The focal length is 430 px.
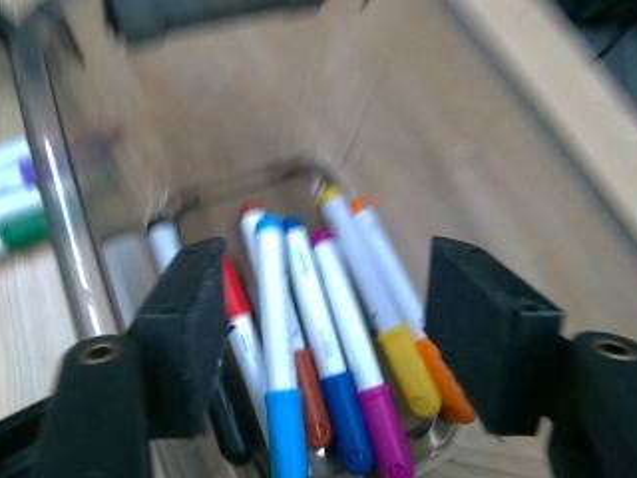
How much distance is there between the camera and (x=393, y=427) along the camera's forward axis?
0.213 meters

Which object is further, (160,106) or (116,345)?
(160,106)

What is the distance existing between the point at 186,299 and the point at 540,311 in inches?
2.32

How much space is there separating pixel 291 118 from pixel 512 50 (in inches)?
8.10

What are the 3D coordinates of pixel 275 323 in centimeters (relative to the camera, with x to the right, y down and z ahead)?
(-2.1, 4.1, 21.0)

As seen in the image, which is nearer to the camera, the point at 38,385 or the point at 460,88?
the point at 460,88

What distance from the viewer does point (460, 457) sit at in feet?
0.754

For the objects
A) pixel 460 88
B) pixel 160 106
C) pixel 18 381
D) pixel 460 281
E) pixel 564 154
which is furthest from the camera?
pixel 160 106

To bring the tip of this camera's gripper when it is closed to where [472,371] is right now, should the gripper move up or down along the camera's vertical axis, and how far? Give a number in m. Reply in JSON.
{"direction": "down", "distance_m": 0.018}

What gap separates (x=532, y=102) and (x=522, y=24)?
0.275m

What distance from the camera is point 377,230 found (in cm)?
25.7

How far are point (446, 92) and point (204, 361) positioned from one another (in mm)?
162

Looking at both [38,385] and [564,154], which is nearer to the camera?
[564,154]

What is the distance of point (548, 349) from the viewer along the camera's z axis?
0.073m

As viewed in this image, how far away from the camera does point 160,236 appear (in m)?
0.231

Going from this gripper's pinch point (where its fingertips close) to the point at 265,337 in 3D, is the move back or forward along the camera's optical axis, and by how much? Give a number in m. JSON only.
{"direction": "forward", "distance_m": 0.096}

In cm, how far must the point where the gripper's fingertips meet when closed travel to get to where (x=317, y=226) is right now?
15.7

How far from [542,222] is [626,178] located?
215mm

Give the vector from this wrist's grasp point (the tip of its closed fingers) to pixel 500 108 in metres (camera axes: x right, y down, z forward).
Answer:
(0.069, -0.057, 0.058)

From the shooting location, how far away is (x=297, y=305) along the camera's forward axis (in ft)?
0.761

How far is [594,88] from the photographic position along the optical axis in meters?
0.367

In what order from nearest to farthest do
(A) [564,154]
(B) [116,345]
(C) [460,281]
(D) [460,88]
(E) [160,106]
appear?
(B) [116,345] < (C) [460,281] < (A) [564,154] < (D) [460,88] < (E) [160,106]

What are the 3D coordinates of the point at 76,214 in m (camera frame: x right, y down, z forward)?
(-0.065, -0.007, 0.112)

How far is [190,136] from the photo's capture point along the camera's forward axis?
10.96 inches

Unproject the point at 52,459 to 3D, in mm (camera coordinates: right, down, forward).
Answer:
(-30, 25, 46)

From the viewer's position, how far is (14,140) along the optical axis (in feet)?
0.837

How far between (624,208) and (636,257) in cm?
21.2
